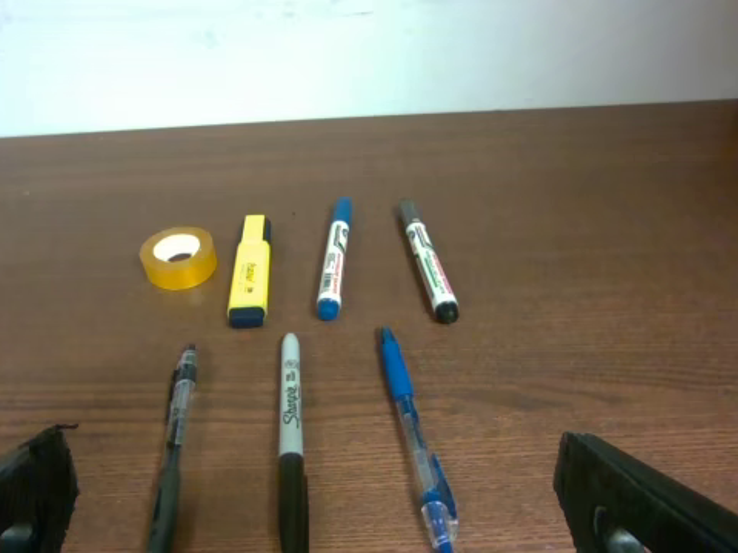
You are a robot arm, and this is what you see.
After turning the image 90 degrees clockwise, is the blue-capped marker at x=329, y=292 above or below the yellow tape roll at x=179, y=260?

below

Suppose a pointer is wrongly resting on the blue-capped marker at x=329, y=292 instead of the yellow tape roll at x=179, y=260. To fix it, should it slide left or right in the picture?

left

